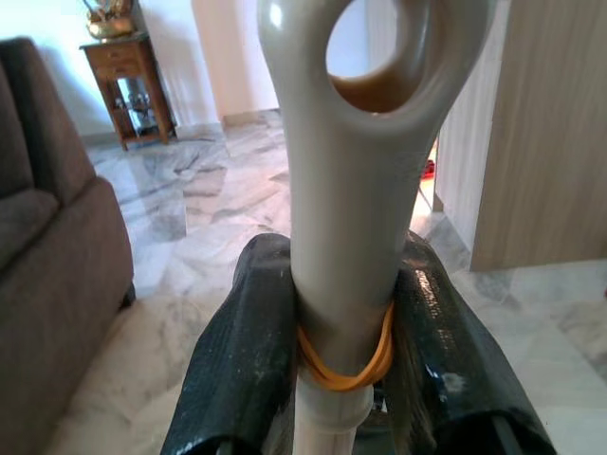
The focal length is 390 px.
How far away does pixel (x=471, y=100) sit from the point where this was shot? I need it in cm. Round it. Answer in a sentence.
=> In this image, the depth of pixel (x=471, y=100) is roughly 114 cm.
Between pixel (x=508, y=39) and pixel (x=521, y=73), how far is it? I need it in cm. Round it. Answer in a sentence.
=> In the real scene, pixel (x=521, y=73) and pixel (x=508, y=39) are separated by 9 cm, point to point.
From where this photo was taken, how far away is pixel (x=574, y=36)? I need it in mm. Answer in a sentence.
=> In this image, the depth of pixel (x=574, y=36) is roughly 885 mm.
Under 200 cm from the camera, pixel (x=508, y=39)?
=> Yes
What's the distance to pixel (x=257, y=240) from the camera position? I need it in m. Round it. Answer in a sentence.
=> From the lens, pixel (x=257, y=240) is about 0.09 m away.
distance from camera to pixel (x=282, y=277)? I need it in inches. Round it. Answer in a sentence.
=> From the lens, pixel (x=282, y=277) is about 3 in away.
